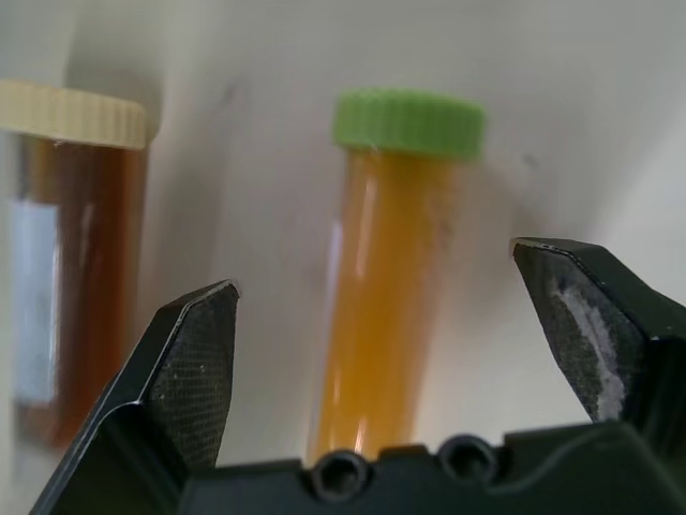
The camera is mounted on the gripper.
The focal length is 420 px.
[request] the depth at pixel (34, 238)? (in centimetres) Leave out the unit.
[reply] 10.8
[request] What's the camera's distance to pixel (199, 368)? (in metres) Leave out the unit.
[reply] 0.078
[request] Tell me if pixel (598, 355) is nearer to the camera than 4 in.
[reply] Yes
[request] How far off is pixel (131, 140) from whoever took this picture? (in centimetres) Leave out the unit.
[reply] 11.3
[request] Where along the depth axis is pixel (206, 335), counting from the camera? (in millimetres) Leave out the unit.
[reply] 83
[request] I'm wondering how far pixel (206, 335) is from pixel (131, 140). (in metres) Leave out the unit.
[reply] 0.063
